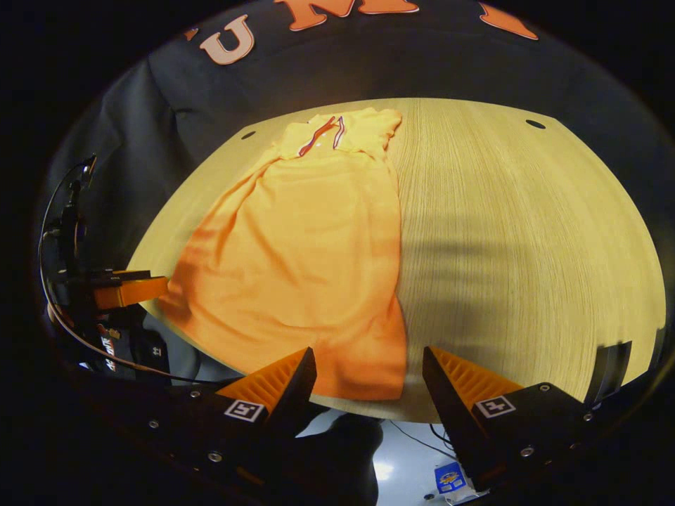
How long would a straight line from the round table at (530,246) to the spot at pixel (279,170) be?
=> Roughly 356 millimeters.
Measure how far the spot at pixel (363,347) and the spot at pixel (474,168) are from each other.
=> I get 295 millimeters.
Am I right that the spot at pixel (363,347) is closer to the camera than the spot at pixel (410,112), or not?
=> Yep.
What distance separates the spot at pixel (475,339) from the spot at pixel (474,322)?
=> I'd say 16 millimeters.
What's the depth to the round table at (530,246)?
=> Its depth is about 171 millimeters.
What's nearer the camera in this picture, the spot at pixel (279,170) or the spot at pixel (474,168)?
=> The spot at pixel (474,168) sits closer.
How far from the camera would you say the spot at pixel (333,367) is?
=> Roughly 158 millimeters.
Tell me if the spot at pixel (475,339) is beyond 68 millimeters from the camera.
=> Yep.
